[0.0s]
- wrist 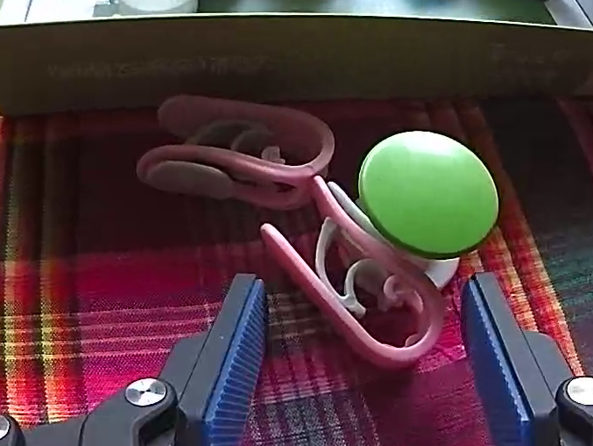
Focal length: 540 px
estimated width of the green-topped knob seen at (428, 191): 1.3 inches
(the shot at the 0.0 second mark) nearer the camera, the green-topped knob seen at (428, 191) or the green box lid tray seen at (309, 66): The green-topped knob
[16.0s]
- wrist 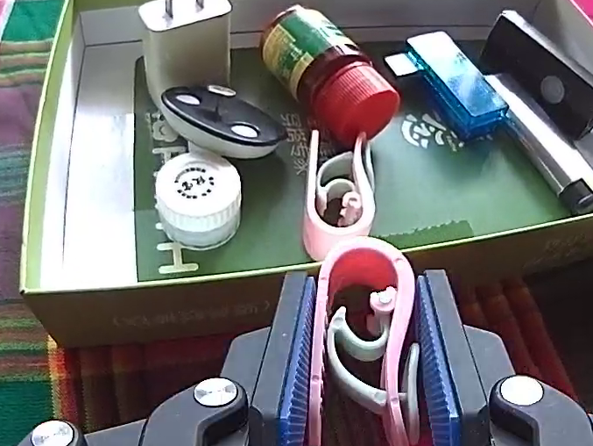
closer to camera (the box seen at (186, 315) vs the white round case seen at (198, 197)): The box
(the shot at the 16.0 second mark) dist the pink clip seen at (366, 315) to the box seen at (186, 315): 2.0 inches
